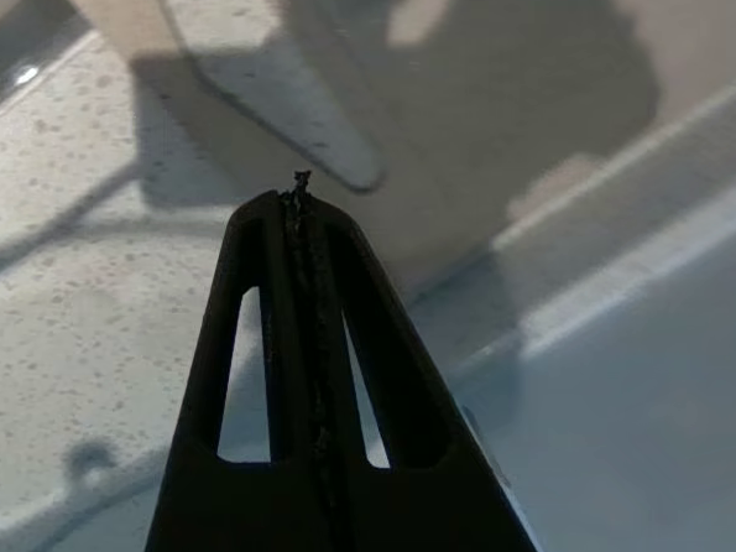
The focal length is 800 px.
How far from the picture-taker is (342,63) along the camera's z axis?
267mm

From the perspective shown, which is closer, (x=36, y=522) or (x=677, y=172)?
(x=677, y=172)

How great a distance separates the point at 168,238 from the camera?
0.956 feet

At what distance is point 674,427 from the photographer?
10.02 inches

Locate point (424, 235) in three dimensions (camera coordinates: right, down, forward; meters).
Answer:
(0.019, -0.015, 0.312)

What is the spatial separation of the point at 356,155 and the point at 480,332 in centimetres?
7.7

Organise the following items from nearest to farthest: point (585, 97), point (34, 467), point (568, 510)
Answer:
point (568, 510) → point (585, 97) → point (34, 467)

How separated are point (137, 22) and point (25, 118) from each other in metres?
0.051

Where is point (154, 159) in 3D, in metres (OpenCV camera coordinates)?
(-0.076, -0.041, 0.273)

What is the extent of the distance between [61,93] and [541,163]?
172 mm

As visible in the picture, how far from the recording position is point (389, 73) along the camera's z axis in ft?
0.893

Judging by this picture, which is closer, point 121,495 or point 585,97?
point 585,97

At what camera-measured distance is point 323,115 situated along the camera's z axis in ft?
0.907

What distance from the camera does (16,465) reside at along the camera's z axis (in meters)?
0.337

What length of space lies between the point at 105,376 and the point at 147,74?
0.438ft

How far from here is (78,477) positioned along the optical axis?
348 millimetres

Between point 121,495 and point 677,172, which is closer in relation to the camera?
point 677,172

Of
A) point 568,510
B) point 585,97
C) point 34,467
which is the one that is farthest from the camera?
point 34,467

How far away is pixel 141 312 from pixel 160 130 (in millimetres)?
78

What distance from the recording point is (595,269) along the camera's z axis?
28.8cm

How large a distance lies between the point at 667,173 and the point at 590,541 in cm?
12.9

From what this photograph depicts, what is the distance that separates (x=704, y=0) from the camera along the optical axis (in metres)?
0.281

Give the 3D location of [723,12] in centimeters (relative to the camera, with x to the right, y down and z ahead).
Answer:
(11.4, -8.7, 28.6)
